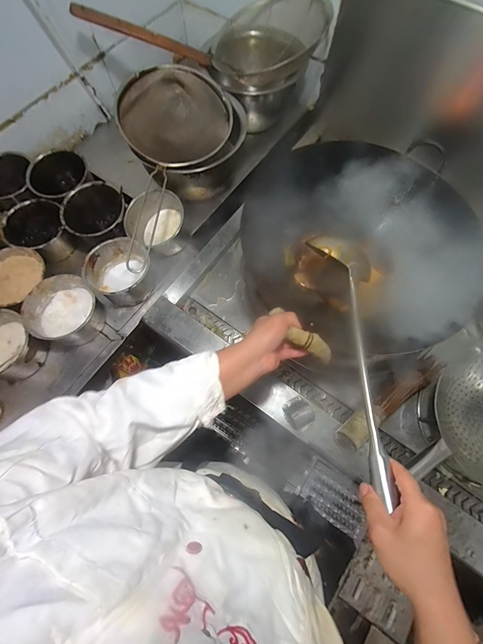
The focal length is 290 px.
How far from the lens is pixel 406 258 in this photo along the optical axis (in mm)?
534

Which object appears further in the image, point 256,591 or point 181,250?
point 181,250

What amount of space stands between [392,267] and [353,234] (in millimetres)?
99

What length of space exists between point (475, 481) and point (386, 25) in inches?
47.33

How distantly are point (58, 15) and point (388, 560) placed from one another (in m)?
1.20

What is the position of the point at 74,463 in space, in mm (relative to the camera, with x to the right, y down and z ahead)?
(-153, 130, 269)

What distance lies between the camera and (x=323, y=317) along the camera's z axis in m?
0.70

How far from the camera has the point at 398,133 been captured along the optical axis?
1035mm

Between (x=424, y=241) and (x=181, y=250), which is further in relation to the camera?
(x=181, y=250)

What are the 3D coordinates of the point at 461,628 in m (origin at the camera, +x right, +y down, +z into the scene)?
(0.202, 0.281, 0.269)

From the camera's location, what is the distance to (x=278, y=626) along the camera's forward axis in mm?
240

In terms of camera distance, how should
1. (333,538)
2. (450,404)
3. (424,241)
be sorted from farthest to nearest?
1. (333,538)
2. (450,404)
3. (424,241)

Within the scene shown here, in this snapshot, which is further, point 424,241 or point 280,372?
point 280,372

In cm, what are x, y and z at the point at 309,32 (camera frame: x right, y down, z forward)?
(18.6, -79.5, 80.6)

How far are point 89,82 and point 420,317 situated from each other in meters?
1.09

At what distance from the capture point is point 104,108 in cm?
93.5

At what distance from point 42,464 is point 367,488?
1.159 feet

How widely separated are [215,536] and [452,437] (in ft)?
1.96

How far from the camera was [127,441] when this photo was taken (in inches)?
12.22

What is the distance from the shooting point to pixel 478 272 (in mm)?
485

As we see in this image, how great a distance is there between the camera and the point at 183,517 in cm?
29.6

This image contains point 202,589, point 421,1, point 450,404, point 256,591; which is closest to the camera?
point 202,589

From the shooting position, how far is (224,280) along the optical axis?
791 millimetres
